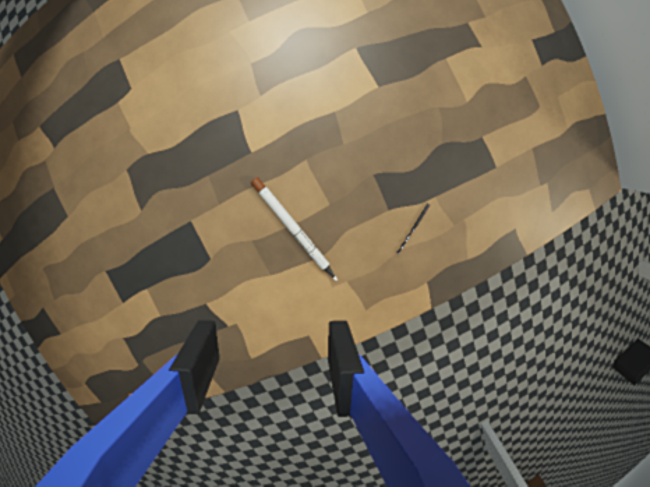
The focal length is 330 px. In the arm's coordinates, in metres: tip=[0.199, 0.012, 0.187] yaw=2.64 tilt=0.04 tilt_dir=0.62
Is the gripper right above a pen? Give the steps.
Pen: at (292, 226)
Spot straight below the gripper: (289, 230)
Gap right in the picture ≈ 0.004 m
Gap up in the picture ≈ 0.006 m
Picture right, in the arm's axes = (cos(yaw), sin(yaw)) = (cos(2.64), sin(2.64)) = (-0.877, 0.481)
Picture up, in the arm's axes = (-sin(yaw), cos(yaw)) = (-0.481, -0.877)
Move = gap right × picture right + gap up × picture up = 0.004 × (-0.877, 0.481) + 0.006 × (-0.481, -0.877) = (-0.006, -0.003) m
New position = tip + move = (0.199, 0.012) + (-0.006, -0.003) = (0.193, 0.009) m
Distance to move = √((-0.006)² + (-0.003)²) = 0.007 m
Lined up (within 0.02 m)? 0.007 < 0.02, so yes
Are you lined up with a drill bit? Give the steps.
Drill bit: at (413, 228)
Spot straight below the gripper: (289, 230)
Gap right in the picture ≈ 0.134 m
Gap up in the picture ≈ 0.003 m
Picture right, in the arm's axes = (cos(yaw), sin(yaw)) = (cos(2.64), sin(2.64)) = (-0.877, 0.481)
Picture up, in the arm's axes = (-sin(yaw), cos(yaw)) = (-0.481, -0.877)
Move = gap right × picture right + gap up × picture up = 0.134 × (-0.877, 0.481) + 0.003 × (-0.481, -0.877) = (-0.119, 0.062) m
New position = tip + move = (0.199, 0.012) + (-0.119, 0.062) = (0.080, 0.074) m
Distance to move = √((-0.119)² + 0.062²) = 0.134 m
Lined up (within 0.02 m)? 0.134 ≥ 0.02, so no
